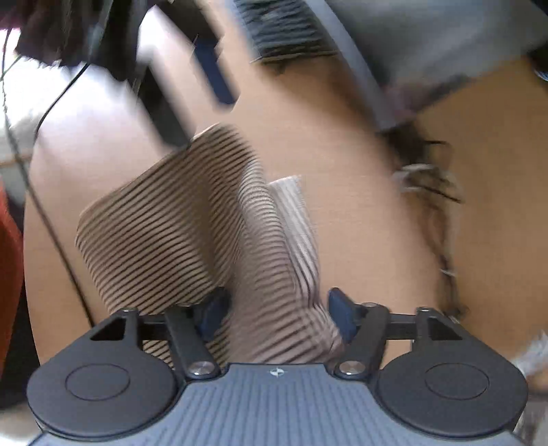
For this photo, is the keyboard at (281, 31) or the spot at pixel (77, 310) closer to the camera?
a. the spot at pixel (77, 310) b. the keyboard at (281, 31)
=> a
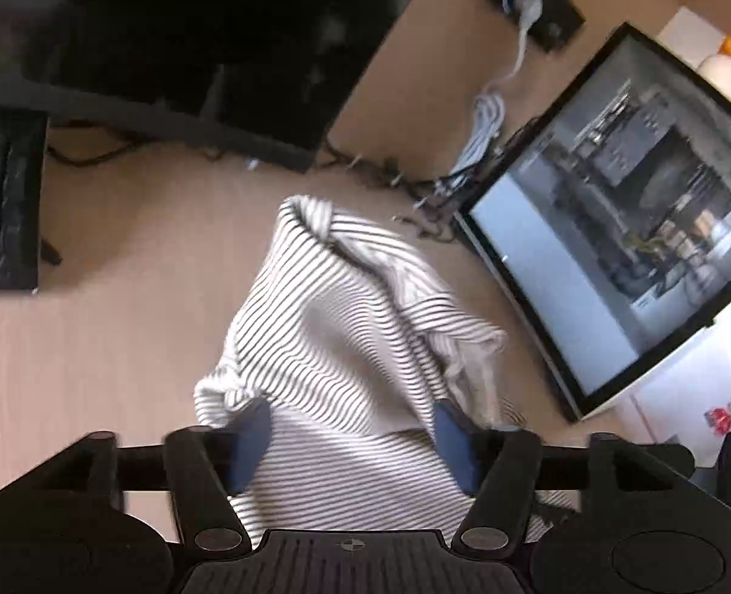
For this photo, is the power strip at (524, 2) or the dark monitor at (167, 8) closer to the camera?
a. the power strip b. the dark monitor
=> b
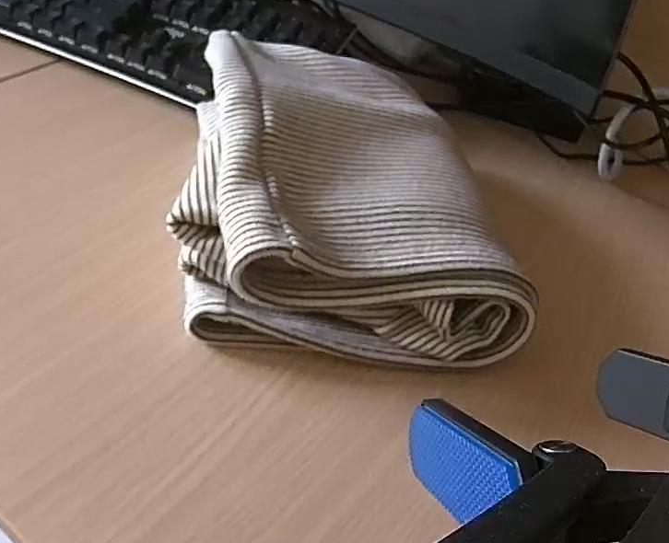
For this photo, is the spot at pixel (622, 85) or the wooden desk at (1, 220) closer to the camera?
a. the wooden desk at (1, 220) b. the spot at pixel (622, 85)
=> a
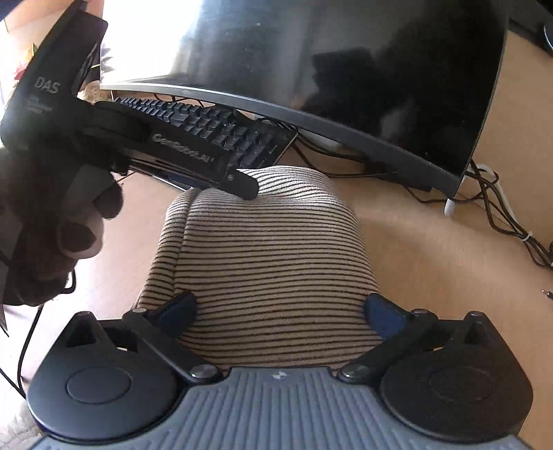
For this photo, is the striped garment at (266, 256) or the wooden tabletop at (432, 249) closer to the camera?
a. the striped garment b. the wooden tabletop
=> a
